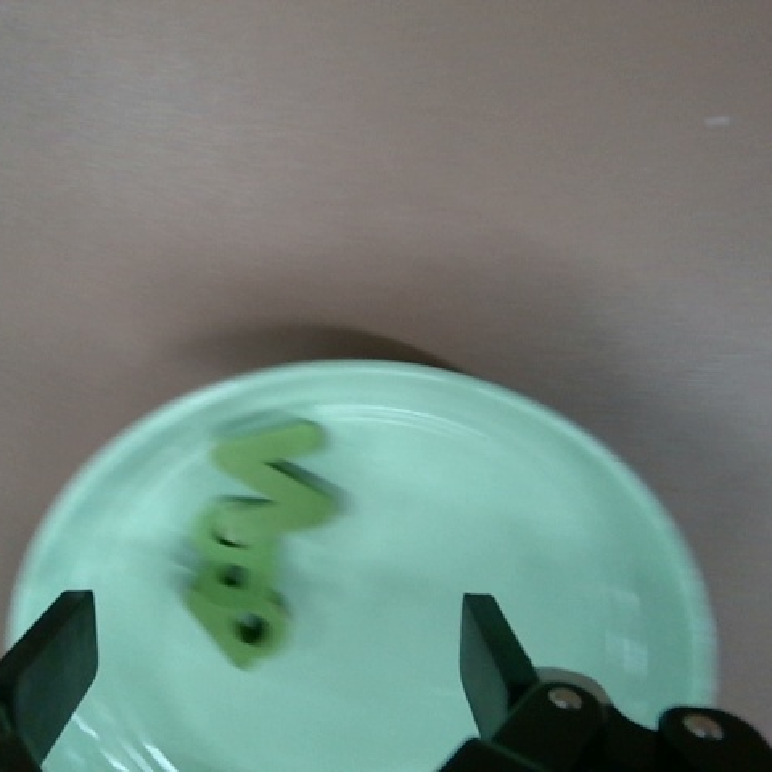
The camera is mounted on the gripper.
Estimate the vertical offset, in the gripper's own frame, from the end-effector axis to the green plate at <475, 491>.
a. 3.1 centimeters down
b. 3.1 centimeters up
b. 3.1 centimeters up
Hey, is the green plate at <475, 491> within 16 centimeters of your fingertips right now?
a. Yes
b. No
a. Yes
